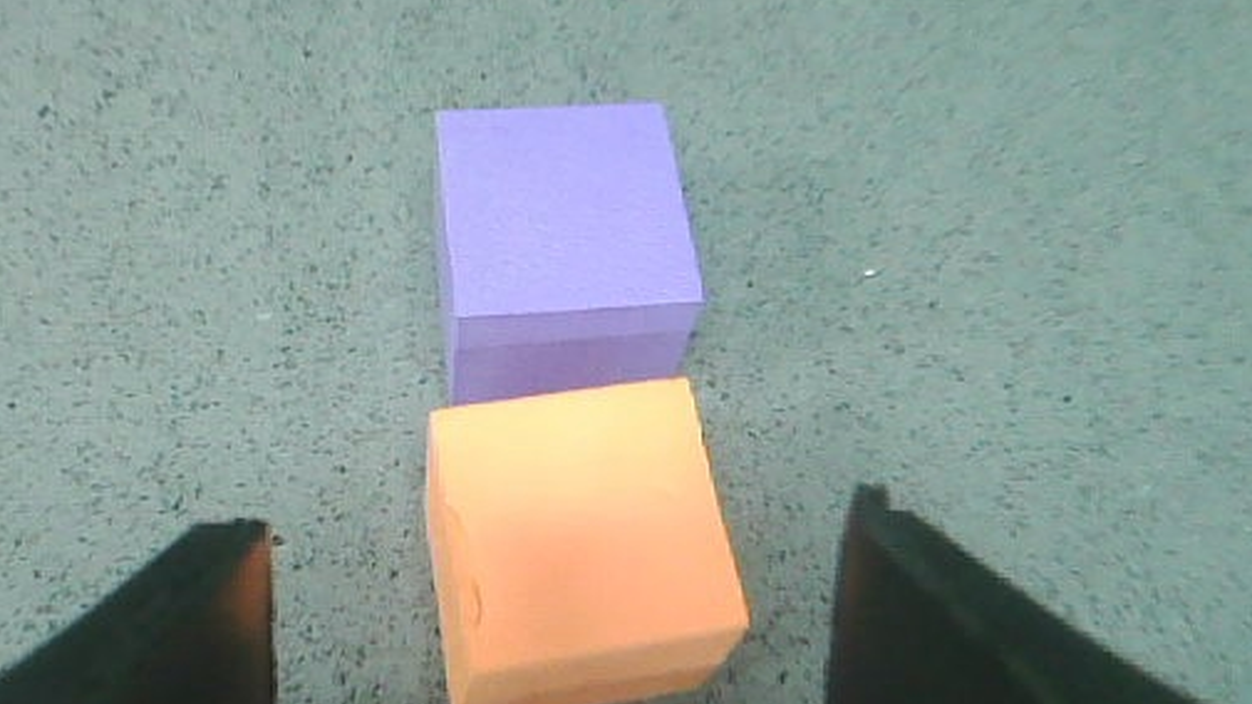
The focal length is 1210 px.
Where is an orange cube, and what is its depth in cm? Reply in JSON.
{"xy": [583, 563], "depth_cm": 25.8}
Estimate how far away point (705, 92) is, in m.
0.40
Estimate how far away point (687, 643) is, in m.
0.26
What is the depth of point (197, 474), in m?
0.32
